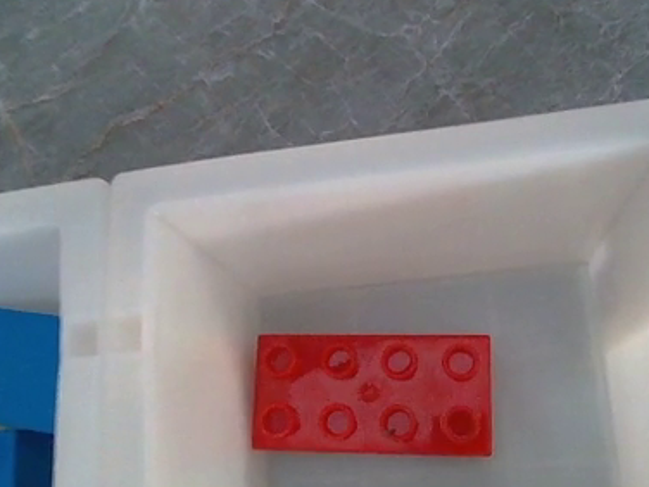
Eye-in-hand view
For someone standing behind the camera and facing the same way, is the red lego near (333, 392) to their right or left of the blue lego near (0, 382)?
right
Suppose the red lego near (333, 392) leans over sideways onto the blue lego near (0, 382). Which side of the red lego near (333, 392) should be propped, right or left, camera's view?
left
